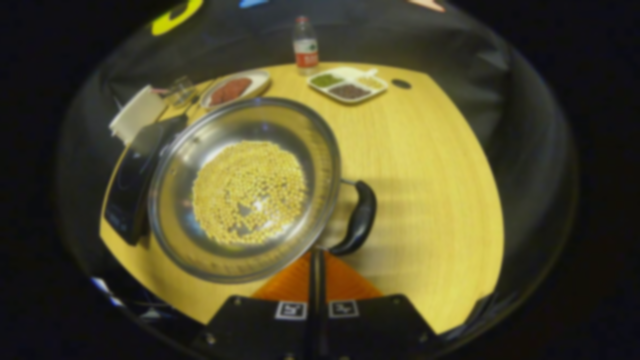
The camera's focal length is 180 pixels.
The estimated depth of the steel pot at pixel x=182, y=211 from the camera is 19.8 centimetres.
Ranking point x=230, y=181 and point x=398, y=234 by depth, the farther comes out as point x=230, y=181.
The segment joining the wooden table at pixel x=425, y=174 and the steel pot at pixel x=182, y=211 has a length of 37.9 centimetres.
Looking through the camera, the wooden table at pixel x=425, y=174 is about 23.6 centimetres away.
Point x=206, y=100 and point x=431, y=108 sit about 59.0 centimetres from each other.
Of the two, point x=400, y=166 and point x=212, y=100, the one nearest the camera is point x=400, y=166.
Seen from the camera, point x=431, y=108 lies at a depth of 31.6 centimetres.
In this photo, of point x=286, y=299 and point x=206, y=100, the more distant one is point x=206, y=100.
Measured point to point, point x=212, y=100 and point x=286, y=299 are 50.6 centimetres apart.
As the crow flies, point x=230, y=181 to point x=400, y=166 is 25.7 centimetres.
